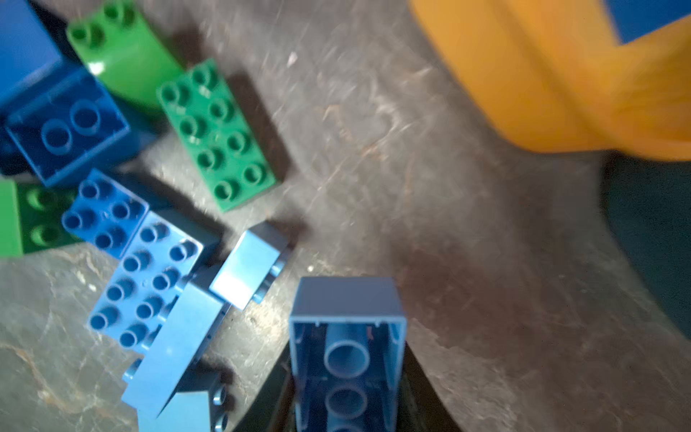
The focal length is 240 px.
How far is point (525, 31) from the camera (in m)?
0.078
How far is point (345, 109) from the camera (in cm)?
14.0
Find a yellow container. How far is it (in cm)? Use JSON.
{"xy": [567, 90], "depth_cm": 8.1}
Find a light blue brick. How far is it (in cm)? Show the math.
Position in the image: (253, 266)
Edge pixels: (231, 251), (274, 279)
Size in pixels = √((274 - 231)² + (279 - 251)²) = 51 px
Physical size ≈ 2.5 cm
Distance = focal length × physical size / size in pixels = 240 × 2.5 / 51 = 11.8 cm
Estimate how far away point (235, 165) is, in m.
0.121
